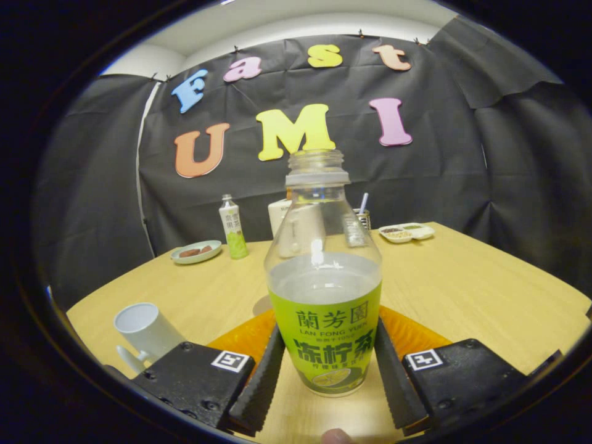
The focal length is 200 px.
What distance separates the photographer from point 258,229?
87.7cm

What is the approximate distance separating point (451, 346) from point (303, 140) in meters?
0.89

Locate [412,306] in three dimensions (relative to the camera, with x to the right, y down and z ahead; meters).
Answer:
(0.165, 0.145, 0.229)

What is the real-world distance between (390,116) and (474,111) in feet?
1.59

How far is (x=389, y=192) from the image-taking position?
77.1 centimetres

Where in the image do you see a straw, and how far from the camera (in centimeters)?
[364,201], 61.4 centimeters

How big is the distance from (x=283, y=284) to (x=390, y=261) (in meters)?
0.39

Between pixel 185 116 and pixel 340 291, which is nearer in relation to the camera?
pixel 340 291

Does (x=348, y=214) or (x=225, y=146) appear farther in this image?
(x=225, y=146)

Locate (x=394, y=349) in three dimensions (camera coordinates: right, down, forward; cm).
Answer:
(4.6, 7.4, 7.0)

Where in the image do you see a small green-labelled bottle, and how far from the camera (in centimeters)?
[232,228], 59.5 centimeters

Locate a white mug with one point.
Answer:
[146,330]

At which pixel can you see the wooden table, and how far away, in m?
[473,290], 0.202 m

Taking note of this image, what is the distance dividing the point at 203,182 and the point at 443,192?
1.11 m

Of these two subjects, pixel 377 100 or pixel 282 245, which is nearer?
pixel 282 245

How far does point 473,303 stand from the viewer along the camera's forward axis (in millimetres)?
172

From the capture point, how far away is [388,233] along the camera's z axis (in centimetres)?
56.3

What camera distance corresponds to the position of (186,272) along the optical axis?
514 mm

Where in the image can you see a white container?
[282,216]

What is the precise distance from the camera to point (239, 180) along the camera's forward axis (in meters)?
0.85

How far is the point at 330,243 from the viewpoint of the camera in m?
0.09

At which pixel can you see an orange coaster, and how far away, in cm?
[417, 336], 7.7 cm

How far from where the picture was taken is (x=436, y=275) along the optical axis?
290 mm
